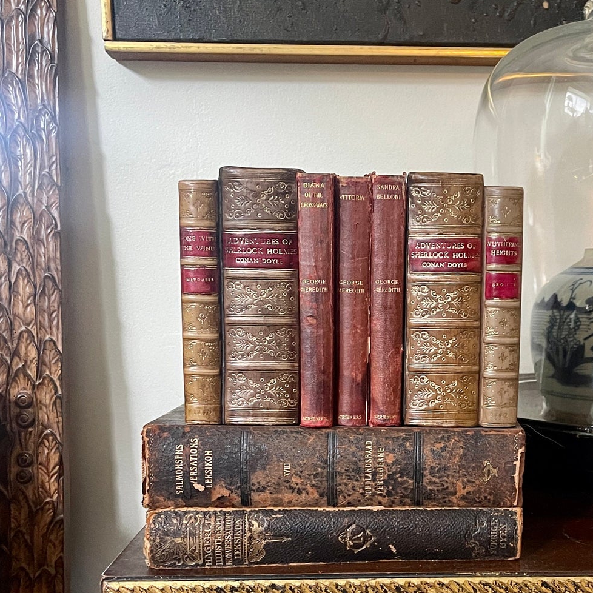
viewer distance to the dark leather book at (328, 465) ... 71.8 centimetres
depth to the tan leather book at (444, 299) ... 72.7 centimetres
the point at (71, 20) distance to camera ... 98.8 centimetres
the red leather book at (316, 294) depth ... 72.4 centimetres
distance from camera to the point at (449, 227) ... 71.6 centimetres
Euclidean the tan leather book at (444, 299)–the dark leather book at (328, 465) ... 14.1 centimetres
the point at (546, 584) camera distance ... 70.1 centimetres
